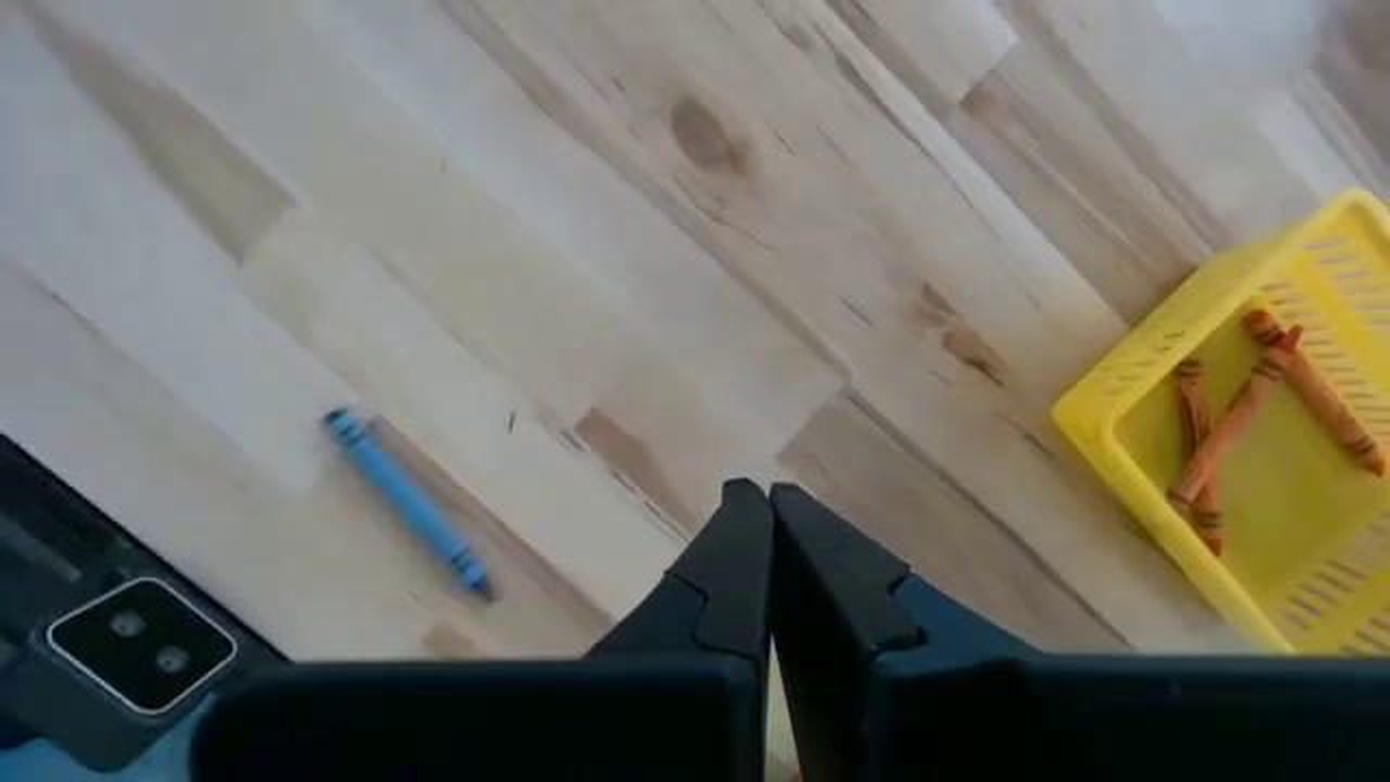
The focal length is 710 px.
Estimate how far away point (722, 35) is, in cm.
25.2
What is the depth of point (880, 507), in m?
0.275
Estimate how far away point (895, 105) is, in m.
0.259
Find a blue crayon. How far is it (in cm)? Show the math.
Position in the image: (405, 505)
Edge pixels: (333, 412), (492, 594)
Size in the image = sqrt((492 - 333)^2 + (594 - 412)^2) = 242 px
Physical size ≈ 9.0 cm
Distance = focal length * physical size / size in the image = 710 * 9.0 / 242 = 26.4 cm
